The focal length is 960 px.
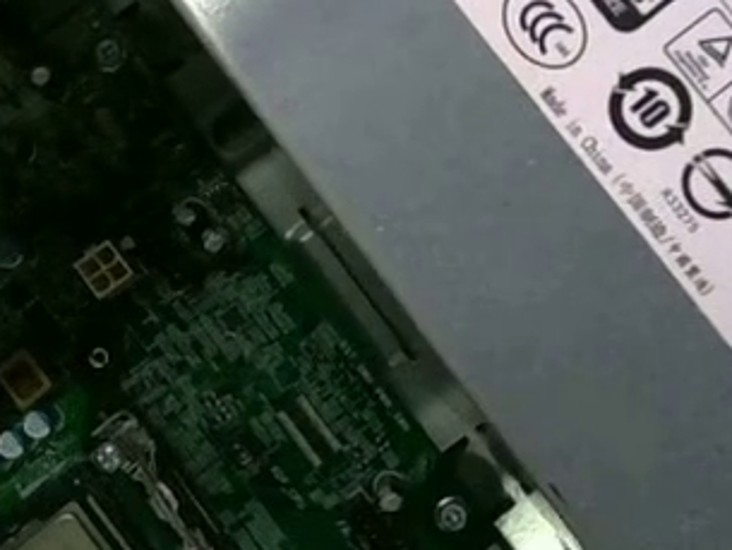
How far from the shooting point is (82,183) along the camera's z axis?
219 millimetres

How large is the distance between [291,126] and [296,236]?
14.6 centimetres

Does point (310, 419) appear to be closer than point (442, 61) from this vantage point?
No

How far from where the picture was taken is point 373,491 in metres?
0.22

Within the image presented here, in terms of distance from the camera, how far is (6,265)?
21.2cm

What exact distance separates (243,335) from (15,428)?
56 mm

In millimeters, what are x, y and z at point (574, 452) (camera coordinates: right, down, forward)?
(17, 14, 80)

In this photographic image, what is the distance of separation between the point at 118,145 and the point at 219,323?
1.89 inches

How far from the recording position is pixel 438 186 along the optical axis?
79 millimetres

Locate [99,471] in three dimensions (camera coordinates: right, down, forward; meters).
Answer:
(-0.061, 0.045, 0.217)

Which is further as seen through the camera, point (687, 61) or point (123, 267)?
point (123, 267)

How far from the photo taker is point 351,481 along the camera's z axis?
0.22 meters

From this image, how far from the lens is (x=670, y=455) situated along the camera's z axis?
3.15 inches

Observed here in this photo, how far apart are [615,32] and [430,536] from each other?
16.3 centimetres

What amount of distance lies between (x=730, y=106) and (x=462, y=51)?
2.3 centimetres

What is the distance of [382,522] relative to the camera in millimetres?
222

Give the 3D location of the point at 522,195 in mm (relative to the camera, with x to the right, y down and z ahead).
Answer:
(13, -7, 80)

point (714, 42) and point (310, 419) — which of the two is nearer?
point (714, 42)

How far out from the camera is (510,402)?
0.261 ft

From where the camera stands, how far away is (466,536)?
0.22 metres

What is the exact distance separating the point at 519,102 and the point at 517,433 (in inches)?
1.07
